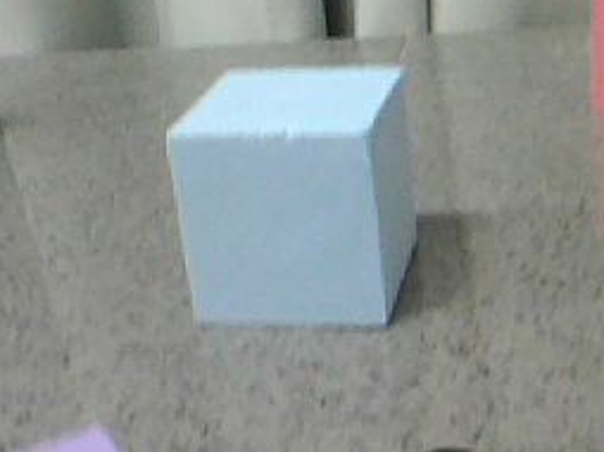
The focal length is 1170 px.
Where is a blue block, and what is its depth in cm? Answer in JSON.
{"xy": [288, 158], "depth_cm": 33.1}
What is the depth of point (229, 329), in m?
0.356
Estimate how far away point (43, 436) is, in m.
0.311
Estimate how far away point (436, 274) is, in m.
0.377
